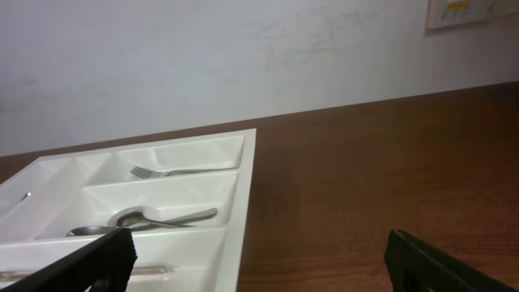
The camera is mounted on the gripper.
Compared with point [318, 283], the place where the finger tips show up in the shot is higher.
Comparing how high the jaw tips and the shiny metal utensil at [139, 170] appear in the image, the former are lower.
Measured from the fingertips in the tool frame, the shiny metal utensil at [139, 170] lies 219mm to the left, 173mm down and 348mm forward.
